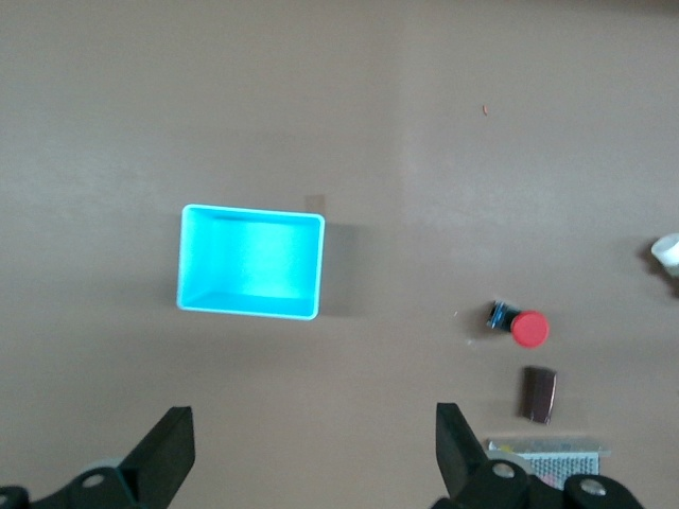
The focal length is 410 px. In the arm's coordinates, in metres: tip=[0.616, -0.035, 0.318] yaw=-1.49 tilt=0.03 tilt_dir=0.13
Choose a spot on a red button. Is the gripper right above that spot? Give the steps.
Red button: at (528, 326)
Where the gripper would land: (335, 294)
Gap right in the picture ≈ 0.199 m
Gap up in the picture ≈ -0.025 m
Picture right, in the arm's axes = (cos(yaw), sin(yaw)) = (cos(-1.49), sin(-1.49)) = (0.081, -0.997)
Picture up, in the arm's axes = (-sin(yaw), cos(yaw)) = (0.997, 0.081)
Move = gap right × picture right + gap up × picture up = 0.199 × (0.081, -0.997) + (-0.025) × (0.997, 0.081) = (-0.009, -0.200) m
Goal = tip + move = (0.616, -0.035) + (-0.009, -0.200) = (0.607, -0.235) m
Length of the move = √((-0.009)² + (-0.200)²) = 0.200 m
Lined up (within 0.02 m)? 0.200 ≥ 0.02, so no
